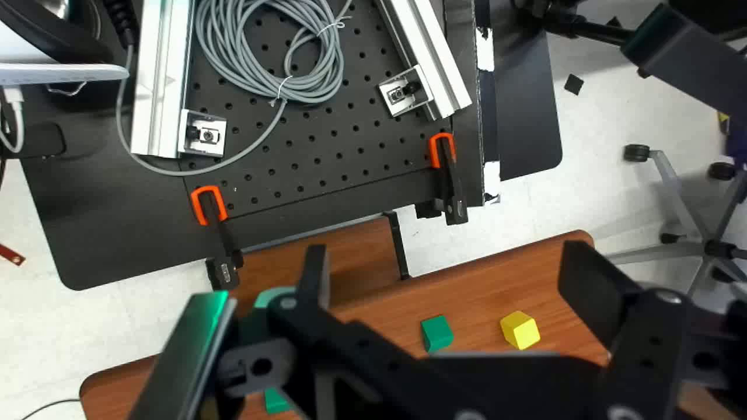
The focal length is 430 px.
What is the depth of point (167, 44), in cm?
39.6
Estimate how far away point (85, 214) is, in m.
0.417
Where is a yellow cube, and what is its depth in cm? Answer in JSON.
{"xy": [521, 330], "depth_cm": 49.3}
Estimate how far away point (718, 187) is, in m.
1.571
